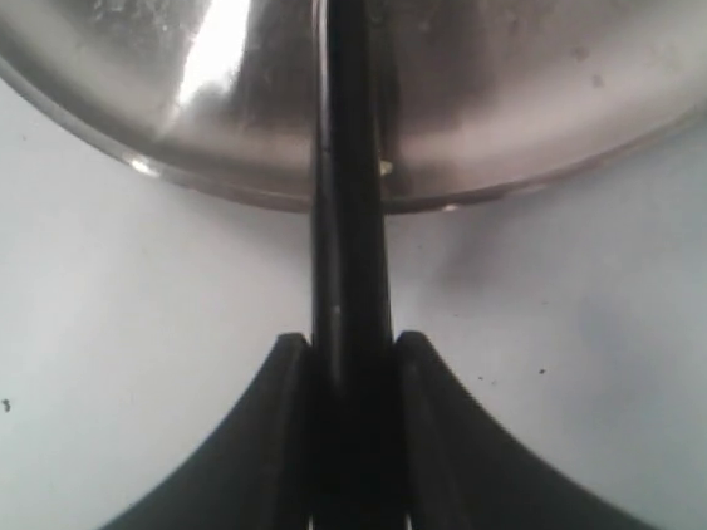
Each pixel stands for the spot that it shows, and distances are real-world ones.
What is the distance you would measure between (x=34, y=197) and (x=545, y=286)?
13.4cm

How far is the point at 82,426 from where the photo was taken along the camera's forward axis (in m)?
0.165

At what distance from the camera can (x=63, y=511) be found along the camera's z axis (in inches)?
6.58

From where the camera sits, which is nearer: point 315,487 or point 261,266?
point 315,487

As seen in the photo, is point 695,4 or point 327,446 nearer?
point 327,446

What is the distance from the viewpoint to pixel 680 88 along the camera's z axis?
13.6 cm

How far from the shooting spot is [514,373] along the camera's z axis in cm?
14.6

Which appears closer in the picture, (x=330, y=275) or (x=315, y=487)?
(x=315, y=487)

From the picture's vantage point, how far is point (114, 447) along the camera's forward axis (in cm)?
16.4

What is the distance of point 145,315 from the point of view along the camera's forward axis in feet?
0.529

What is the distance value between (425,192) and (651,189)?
0.163ft

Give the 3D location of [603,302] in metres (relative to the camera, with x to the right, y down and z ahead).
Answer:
(0.056, 0.008, 0.142)

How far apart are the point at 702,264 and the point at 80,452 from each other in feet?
0.522

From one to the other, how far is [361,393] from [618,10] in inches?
4.05

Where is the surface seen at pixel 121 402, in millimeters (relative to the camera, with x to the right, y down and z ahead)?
(-61, 36, 163)

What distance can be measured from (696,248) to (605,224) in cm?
1.9

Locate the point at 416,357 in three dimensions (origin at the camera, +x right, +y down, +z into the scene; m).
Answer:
(0.010, 0.015, 0.100)

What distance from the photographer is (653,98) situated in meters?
0.137

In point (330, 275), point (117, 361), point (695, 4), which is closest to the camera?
point (330, 275)

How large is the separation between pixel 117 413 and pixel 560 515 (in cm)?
13.1

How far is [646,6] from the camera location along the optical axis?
0.137 metres

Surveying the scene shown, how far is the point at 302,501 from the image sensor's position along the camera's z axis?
7.2 centimetres

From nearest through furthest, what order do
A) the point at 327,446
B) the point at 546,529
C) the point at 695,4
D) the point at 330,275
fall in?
1. the point at 546,529
2. the point at 327,446
3. the point at 330,275
4. the point at 695,4
